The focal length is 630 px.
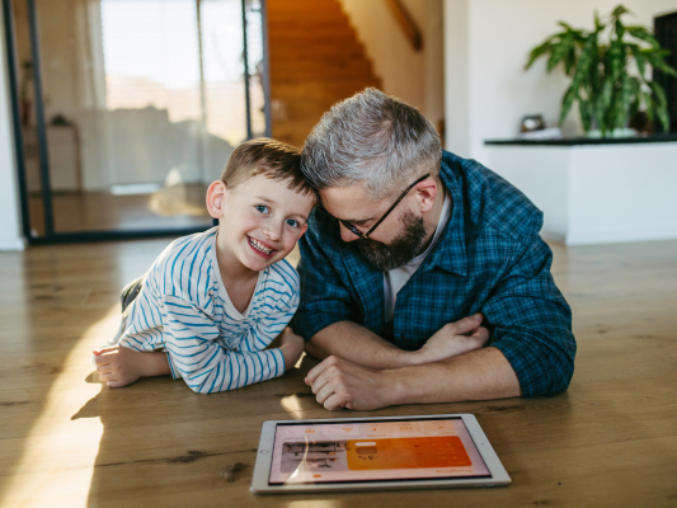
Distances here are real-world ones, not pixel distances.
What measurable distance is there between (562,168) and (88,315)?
2640mm

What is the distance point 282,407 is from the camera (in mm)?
1412

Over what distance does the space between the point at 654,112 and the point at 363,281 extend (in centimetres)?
346

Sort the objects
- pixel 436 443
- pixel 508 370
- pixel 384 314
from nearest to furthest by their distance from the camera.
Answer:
pixel 436 443, pixel 508 370, pixel 384 314

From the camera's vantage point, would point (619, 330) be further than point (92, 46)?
No

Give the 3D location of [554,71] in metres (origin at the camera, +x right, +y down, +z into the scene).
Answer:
(1.43, -1.21, 4.19)

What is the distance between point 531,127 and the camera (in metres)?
4.08

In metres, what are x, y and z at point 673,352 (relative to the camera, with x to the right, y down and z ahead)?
(0.92, 0.27, 1.74)

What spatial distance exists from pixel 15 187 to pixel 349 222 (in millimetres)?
3319

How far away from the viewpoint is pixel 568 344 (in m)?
1.37

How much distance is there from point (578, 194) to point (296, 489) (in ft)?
9.91

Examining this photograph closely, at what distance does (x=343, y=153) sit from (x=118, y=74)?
3256 mm

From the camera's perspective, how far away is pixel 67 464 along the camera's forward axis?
1.17 m

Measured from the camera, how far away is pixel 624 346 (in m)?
1.81

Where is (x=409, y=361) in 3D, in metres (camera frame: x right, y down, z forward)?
(0.16, 0.24, 1.43)

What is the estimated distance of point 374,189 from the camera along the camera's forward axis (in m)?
1.32

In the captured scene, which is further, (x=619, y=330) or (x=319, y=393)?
(x=619, y=330)

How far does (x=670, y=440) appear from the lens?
4.02 feet

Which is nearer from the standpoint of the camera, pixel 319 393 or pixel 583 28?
pixel 319 393

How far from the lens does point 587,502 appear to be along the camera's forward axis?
1.01 m

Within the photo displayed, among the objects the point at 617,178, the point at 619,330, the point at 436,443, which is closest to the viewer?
the point at 436,443

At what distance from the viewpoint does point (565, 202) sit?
3.60 metres

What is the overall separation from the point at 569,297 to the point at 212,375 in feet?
4.93
